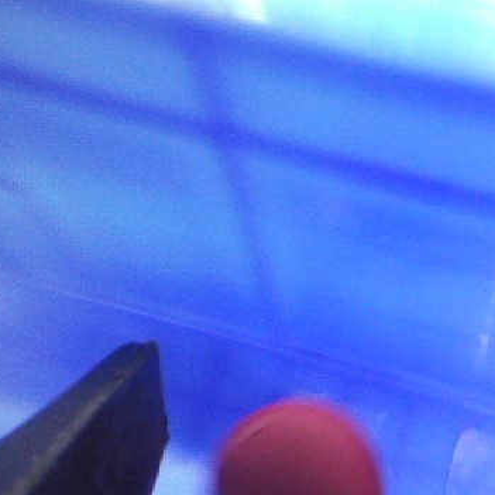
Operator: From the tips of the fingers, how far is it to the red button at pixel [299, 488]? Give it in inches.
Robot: 2.2
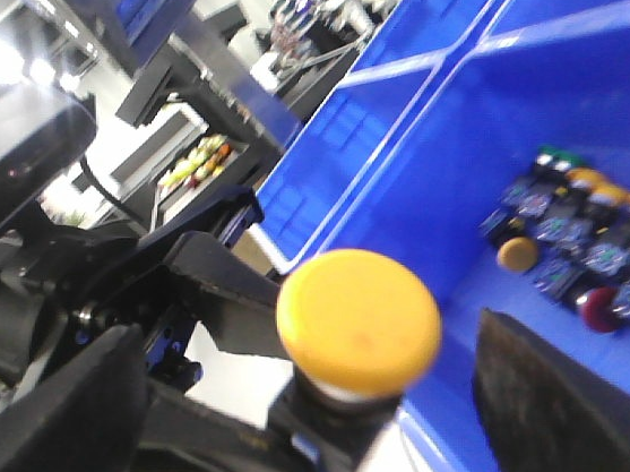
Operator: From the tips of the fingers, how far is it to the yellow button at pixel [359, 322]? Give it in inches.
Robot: 0.6
